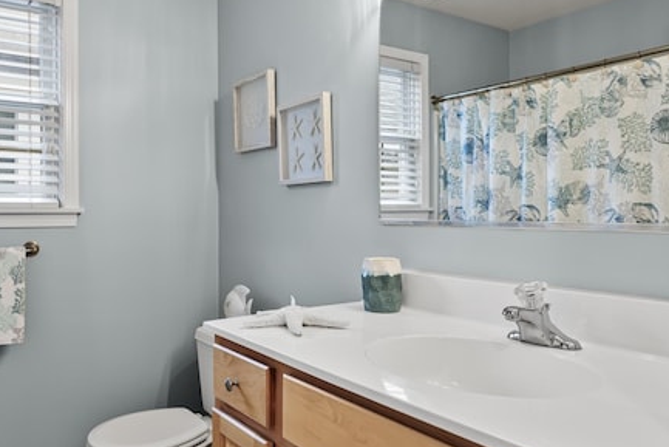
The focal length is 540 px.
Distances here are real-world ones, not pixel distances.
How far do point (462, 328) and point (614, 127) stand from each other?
0.55 metres

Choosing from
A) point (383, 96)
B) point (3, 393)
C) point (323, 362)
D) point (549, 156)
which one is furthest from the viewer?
point (3, 393)

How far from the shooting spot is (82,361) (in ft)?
7.27

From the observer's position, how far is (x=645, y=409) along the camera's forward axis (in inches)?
31.9

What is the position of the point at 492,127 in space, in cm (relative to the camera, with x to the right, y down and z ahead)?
(40, -25, 143)

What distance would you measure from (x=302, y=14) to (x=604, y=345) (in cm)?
151

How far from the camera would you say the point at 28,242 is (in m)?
2.08

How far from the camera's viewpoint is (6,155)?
81.2 inches

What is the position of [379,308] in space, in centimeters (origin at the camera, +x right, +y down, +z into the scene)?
(12, 23, 152)

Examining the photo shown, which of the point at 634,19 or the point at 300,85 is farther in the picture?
the point at 300,85

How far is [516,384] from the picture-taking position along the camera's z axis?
115cm

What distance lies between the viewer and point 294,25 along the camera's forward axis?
6.80 ft

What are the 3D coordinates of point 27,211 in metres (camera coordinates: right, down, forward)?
(-1.22, -0.05, 2.06)

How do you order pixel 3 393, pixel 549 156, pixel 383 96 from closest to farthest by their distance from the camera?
pixel 549 156 < pixel 383 96 < pixel 3 393

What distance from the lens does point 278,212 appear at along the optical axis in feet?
7.20

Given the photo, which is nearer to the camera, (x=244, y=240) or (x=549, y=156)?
(x=549, y=156)

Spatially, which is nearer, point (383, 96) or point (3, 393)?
point (383, 96)

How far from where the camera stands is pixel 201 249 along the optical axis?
2550 millimetres

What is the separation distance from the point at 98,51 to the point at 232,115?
0.63 m

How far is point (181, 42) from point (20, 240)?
3.72ft

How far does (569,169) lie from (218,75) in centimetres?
181

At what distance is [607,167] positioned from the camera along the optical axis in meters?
1.21

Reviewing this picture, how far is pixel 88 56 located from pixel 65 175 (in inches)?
20.4
